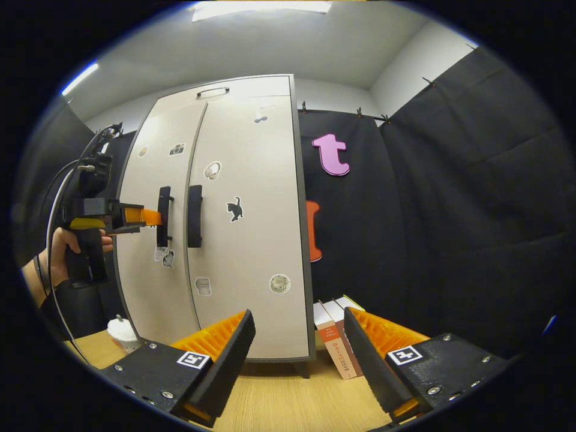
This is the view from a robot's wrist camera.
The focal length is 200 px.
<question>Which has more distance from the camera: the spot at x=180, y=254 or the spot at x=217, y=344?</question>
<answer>the spot at x=180, y=254</answer>
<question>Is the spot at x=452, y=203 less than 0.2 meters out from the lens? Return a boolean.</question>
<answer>false</answer>
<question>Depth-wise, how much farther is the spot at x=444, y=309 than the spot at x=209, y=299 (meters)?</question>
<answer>0.14 meters</answer>
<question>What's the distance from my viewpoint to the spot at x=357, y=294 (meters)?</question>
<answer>0.78 meters</answer>
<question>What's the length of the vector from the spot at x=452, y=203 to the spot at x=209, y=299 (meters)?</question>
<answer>0.90 meters</answer>
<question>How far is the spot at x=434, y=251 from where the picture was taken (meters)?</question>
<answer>0.64 meters</answer>
